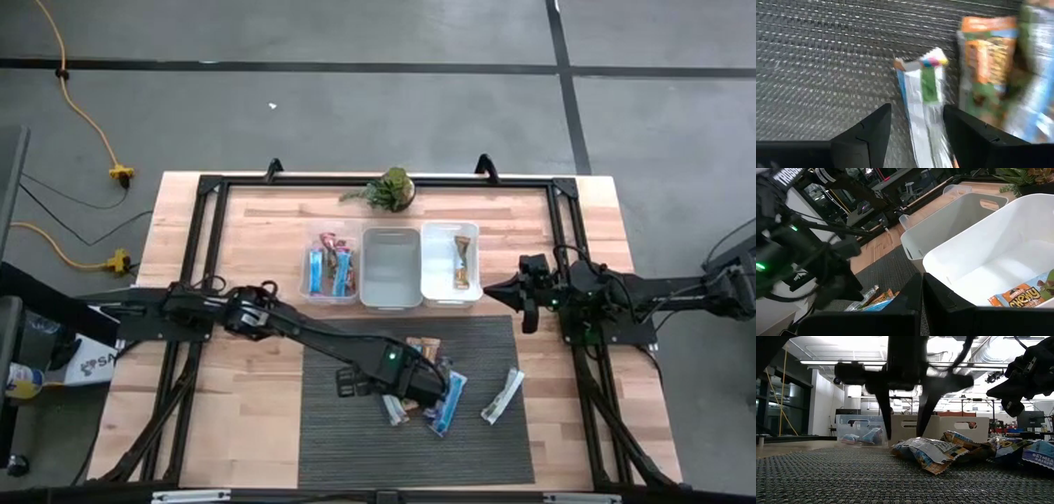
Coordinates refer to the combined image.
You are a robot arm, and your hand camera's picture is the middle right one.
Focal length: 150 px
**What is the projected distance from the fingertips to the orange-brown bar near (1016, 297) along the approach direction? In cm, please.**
~6.7 centimeters

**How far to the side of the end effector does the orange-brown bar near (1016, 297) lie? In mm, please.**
right by 134 millimeters

